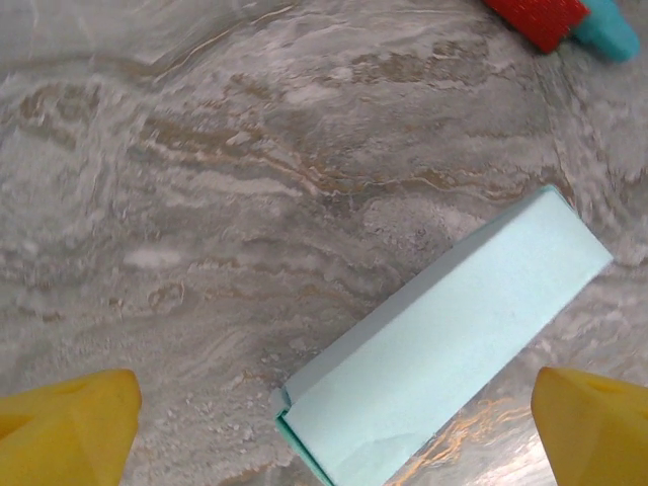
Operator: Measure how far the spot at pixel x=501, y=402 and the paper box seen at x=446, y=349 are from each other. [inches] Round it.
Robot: It comes to 5 inches.
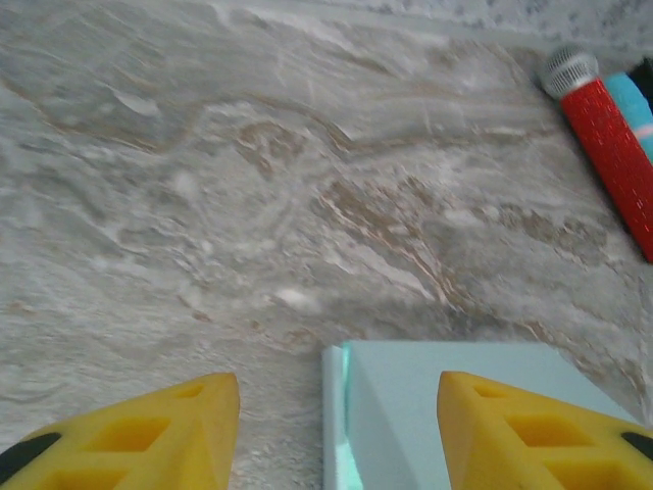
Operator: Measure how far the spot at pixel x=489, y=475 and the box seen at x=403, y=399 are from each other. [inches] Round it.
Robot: It comes to 5 inches.
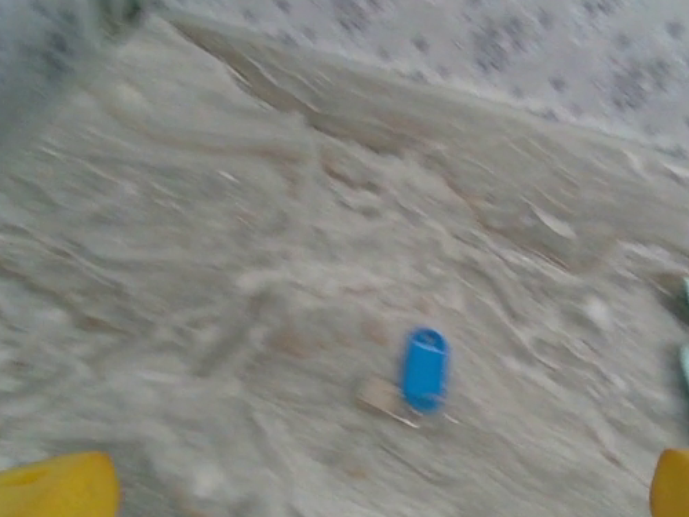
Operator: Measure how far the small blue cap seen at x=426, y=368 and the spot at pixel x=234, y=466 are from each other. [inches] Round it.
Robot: It comes to 4 inches.
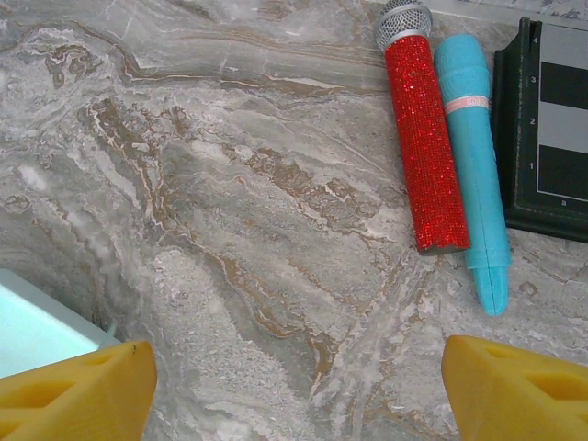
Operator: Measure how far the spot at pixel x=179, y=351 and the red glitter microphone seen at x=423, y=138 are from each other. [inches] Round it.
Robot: It comes to 10 inches.
